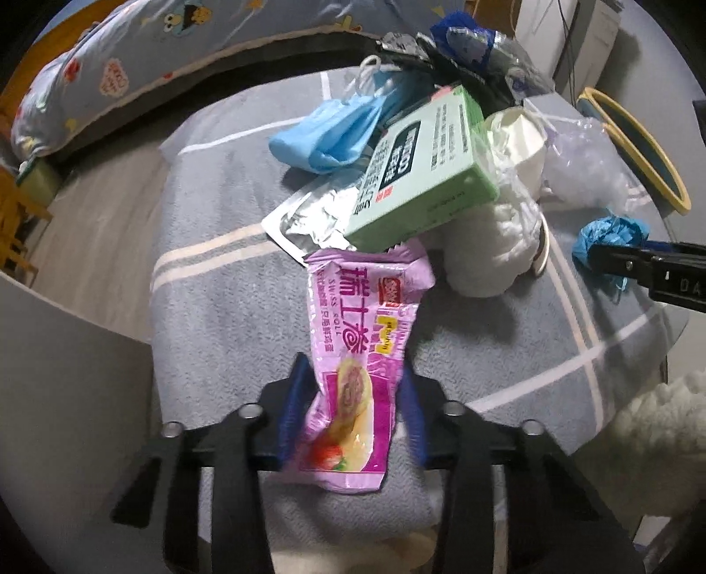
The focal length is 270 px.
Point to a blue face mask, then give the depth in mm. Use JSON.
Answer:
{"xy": [327, 133], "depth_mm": 148}

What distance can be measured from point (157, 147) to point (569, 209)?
932 mm

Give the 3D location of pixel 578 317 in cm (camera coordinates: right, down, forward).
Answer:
(14.8, 1.7, 13.3)

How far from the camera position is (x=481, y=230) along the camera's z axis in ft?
0.34

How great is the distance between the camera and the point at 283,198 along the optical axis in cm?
17.1

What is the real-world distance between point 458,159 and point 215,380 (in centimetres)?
15.5

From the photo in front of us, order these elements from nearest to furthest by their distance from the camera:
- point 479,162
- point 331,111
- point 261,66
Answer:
point 479,162, point 331,111, point 261,66

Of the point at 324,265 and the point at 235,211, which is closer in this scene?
the point at 324,265

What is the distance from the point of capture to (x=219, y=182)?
17.9 cm

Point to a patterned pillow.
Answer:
[110, 75]

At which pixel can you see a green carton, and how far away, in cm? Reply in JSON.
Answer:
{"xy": [424, 177], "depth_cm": 9.6}

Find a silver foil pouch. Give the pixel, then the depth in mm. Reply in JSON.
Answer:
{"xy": [309, 217], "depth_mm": 155}

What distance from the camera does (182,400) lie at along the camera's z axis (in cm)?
12.4

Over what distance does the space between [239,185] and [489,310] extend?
187mm

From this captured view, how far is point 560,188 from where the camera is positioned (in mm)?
147

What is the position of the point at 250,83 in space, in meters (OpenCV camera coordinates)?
(-0.329, -0.665, 0.636)

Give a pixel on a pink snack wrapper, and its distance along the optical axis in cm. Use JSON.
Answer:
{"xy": [358, 353], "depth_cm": 11.2}

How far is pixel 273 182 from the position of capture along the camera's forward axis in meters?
0.18

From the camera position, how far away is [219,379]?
0.422 feet

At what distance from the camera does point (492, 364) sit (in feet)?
0.42

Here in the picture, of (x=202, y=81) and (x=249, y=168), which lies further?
(x=202, y=81)

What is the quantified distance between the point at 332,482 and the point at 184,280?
0.14 meters
